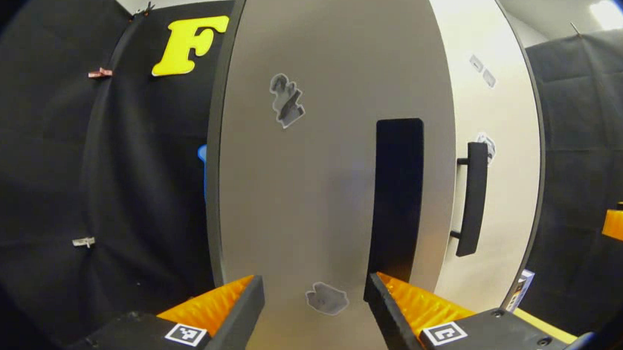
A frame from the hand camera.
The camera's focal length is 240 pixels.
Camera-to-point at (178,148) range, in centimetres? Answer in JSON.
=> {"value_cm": 76.9}
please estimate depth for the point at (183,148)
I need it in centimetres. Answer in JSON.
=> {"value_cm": 77.3}
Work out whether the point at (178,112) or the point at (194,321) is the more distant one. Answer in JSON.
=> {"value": "point at (178,112)"}
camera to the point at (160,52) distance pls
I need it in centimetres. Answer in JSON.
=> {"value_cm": 71.7}
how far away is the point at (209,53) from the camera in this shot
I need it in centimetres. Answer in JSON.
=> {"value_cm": 76.5}
